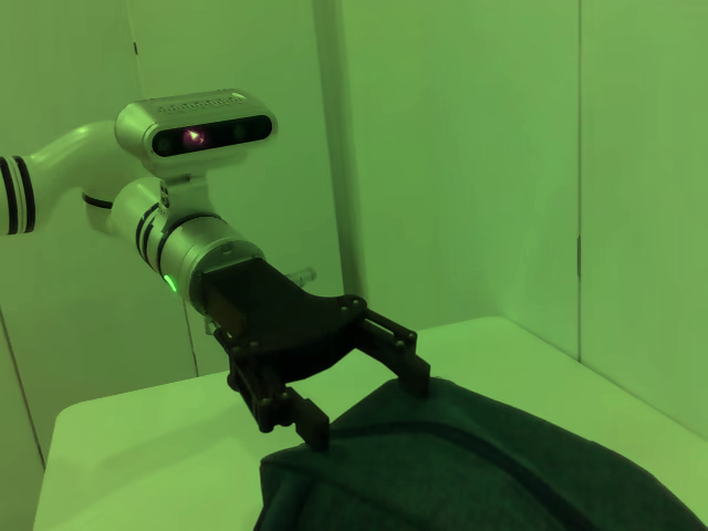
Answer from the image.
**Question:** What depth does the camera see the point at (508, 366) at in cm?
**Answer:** About 77.3 centimeters from the camera.

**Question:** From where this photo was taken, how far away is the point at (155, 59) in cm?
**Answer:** Approximately 119.4 centimeters.

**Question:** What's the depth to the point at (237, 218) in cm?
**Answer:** Roughly 133.0 centimeters from the viewpoint.

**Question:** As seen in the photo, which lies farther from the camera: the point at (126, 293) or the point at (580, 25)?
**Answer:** I think the point at (126, 293).

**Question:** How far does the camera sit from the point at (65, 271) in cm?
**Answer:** Its depth is about 133.0 centimeters.

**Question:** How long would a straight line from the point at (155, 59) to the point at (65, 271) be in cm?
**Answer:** 45.6 centimeters

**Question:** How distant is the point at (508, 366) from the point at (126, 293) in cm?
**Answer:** Close to 88.1 centimeters.

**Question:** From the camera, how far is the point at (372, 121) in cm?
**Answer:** 119.1 centimeters from the camera.

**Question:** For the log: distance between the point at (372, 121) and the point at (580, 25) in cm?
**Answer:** They're about 57.3 centimeters apart.

